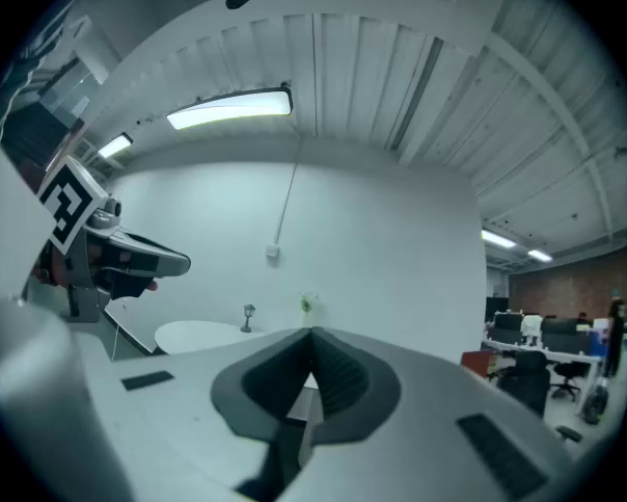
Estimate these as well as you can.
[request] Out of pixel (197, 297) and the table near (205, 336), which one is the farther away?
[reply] pixel (197, 297)
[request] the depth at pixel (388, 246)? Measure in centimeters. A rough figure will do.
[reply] 113cm
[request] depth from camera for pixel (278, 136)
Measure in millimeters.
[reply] 1447mm
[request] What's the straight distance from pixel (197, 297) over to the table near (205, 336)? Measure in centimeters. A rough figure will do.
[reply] 54cm
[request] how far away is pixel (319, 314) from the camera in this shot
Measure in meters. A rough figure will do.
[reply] 1.04m
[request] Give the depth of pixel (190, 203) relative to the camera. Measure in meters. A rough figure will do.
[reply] 1.30m
